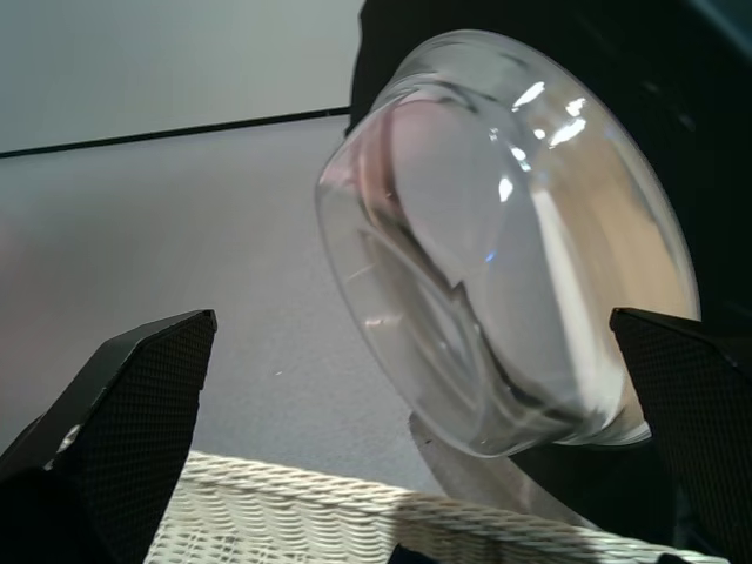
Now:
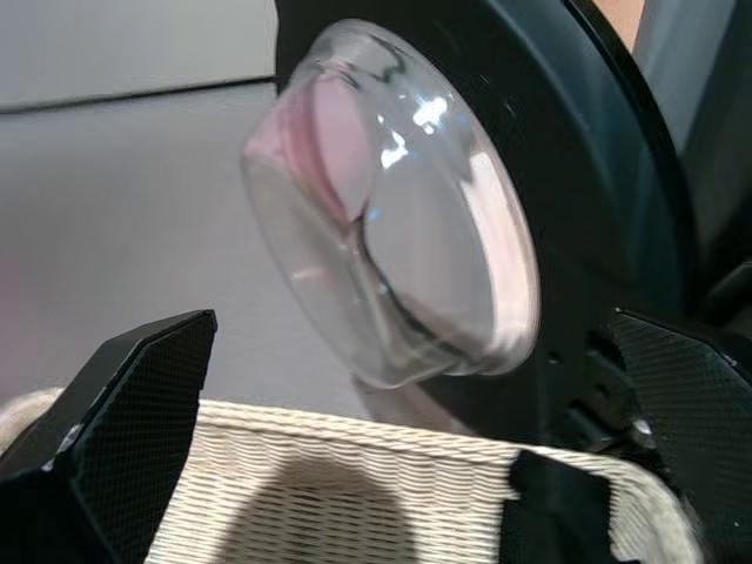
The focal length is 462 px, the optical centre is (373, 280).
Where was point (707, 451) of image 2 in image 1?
on the gripper
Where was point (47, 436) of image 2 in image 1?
on the gripper
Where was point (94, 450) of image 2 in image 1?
on the gripper
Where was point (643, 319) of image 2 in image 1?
on the gripper
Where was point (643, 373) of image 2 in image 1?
on the gripper
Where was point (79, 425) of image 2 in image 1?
on the gripper
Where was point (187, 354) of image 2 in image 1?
on the gripper
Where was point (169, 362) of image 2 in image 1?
on the gripper
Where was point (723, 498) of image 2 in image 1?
on the gripper
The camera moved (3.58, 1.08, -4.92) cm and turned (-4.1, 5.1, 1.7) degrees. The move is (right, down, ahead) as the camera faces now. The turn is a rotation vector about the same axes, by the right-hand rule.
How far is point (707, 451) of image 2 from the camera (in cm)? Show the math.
Match in image 1: it moves with the camera, so can't triangulate
Depth ≈ 7.7 cm
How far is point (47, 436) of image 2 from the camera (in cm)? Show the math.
Match in image 1: it moves with the camera, so can't triangulate
Depth ≈ 6.2 cm
